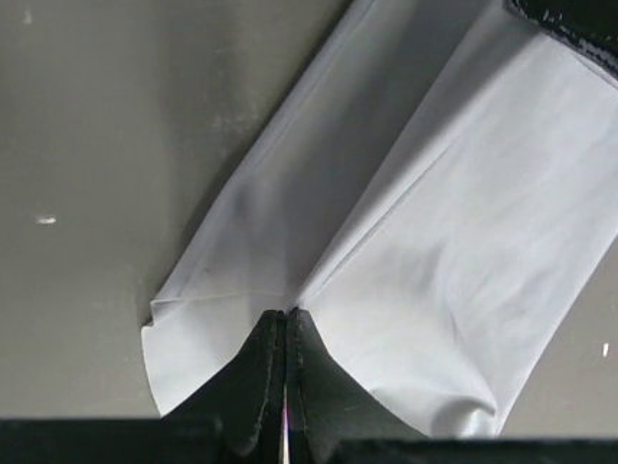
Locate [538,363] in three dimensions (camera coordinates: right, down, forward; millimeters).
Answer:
(103, 59, 255)

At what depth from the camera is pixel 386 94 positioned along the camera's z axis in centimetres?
16.9

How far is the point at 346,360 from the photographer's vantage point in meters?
0.204

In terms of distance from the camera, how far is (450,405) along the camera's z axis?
23.4 cm

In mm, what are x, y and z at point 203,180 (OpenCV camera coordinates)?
(-30, -14, 159)

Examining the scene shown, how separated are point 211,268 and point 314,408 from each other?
3.70 inches

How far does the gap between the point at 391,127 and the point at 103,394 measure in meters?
0.123

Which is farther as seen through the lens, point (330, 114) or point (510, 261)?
point (510, 261)

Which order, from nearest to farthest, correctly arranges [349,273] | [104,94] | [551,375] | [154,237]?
1. [104,94]
2. [154,237]
3. [349,273]
4. [551,375]

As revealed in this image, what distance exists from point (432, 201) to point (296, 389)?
0.115 m

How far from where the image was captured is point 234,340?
0.184 meters

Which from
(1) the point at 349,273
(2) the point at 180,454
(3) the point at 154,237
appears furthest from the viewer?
(1) the point at 349,273

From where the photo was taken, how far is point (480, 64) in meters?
0.176

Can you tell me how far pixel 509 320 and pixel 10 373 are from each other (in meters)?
0.183

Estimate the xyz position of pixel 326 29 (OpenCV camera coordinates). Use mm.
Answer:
(5, -55, 155)

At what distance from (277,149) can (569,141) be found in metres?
0.109

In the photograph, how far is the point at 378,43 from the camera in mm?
162

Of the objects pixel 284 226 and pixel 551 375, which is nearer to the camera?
pixel 284 226

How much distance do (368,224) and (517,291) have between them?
80 millimetres

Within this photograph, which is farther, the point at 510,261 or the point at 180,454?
the point at 510,261

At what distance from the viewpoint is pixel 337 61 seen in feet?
0.524

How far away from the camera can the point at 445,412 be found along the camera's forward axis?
23.3 cm

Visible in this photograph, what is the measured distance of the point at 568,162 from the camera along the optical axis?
208 mm
